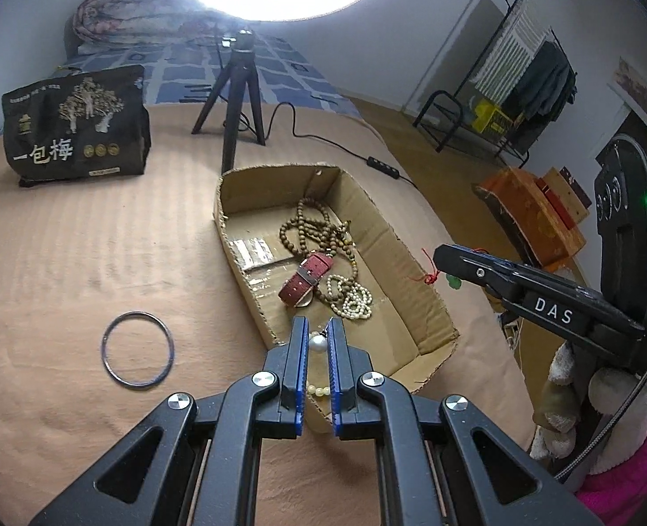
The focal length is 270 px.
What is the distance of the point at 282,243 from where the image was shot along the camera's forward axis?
0.993ft

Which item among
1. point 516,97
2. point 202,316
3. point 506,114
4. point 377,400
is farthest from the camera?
point 506,114

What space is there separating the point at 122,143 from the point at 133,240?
0.13 metres

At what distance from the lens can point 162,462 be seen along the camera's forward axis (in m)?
0.04

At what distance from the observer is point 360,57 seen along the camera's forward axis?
4.593 ft

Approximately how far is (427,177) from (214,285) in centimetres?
136.5

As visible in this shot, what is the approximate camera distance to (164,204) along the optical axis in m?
0.28

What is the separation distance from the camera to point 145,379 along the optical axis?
0.18m

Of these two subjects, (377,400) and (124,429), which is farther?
(124,429)

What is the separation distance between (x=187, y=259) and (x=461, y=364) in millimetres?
354

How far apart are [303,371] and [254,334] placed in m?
0.17

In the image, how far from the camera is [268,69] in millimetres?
688

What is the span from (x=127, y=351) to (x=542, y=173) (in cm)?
327.2

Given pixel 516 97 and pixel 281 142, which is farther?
pixel 516 97

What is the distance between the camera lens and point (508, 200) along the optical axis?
132.1cm

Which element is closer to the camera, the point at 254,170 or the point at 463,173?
the point at 254,170

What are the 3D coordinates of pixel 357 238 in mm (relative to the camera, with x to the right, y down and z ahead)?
(42, -31, 341)

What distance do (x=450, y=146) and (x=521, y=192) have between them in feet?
2.55

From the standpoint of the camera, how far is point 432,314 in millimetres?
275

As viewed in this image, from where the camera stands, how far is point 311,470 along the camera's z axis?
0.614 ft

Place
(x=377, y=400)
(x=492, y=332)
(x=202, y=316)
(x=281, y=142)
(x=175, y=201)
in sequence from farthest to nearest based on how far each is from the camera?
(x=281, y=142), (x=492, y=332), (x=175, y=201), (x=202, y=316), (x=377, y=400)

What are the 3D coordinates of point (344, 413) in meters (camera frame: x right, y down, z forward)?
(0.006, 0.043, 0.069)

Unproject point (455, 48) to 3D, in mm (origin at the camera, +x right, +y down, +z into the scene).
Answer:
(1032, -1624, 1412)
